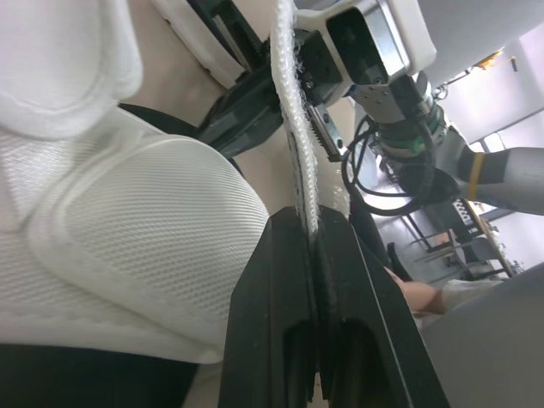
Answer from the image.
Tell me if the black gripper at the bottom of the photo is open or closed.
It is closed, with its fingers together around a thin white strip.
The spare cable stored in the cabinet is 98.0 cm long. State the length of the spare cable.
98.0 cm
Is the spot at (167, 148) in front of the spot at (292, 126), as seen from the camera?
no
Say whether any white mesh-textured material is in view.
Yes, there is white mesh-textured material on the left.
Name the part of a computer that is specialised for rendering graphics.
The GPU (graphics processing unit)
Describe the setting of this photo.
It is an indoor room that looks like a workspace or lab.
